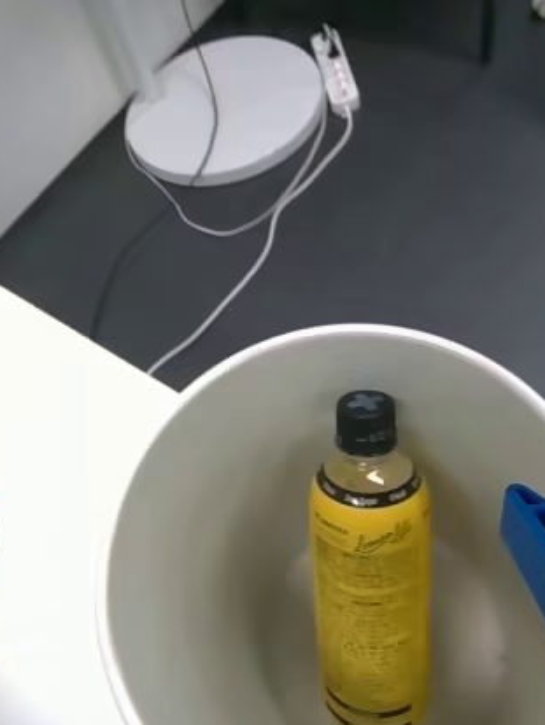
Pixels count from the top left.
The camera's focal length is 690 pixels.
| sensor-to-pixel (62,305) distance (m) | 1.60 |
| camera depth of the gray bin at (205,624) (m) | 0.38 |
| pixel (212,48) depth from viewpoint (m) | 1.96 |
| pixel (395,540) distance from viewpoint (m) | 0.35 |
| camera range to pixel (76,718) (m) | 0.48 |
